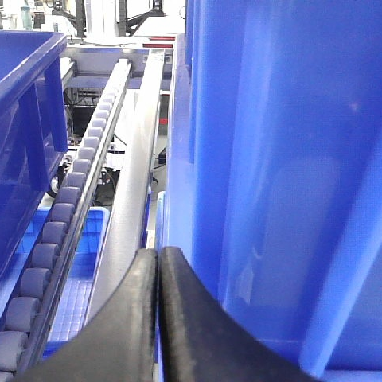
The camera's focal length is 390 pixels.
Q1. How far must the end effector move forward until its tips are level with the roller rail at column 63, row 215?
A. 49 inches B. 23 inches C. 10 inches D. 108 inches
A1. C. 10 inches

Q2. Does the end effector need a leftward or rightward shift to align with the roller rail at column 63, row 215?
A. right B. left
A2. B. left

